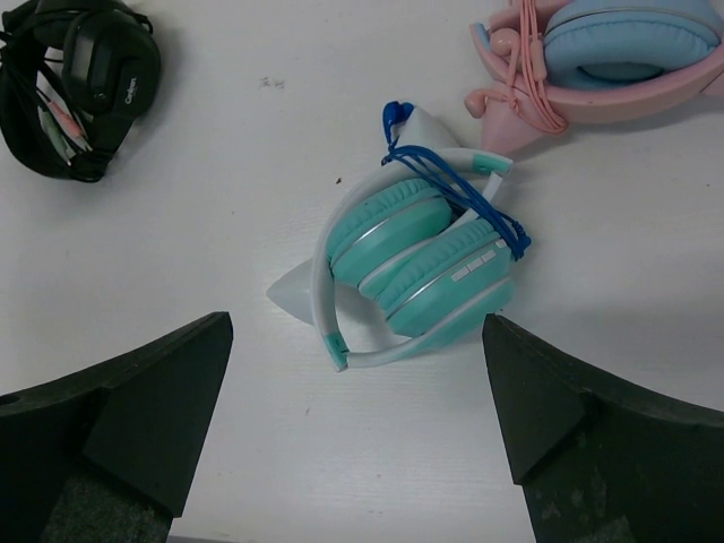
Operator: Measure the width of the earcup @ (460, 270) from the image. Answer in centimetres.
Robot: Approx. 5.2 cm
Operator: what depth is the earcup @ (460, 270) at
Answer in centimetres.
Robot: Approx. 24.4 cm
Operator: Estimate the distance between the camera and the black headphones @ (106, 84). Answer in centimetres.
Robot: Approx. 36.7 cm
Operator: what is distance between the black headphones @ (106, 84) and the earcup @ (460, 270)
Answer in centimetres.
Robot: Approx. 33.5 cm
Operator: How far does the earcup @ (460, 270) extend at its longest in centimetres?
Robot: Approx. 8.4 cm
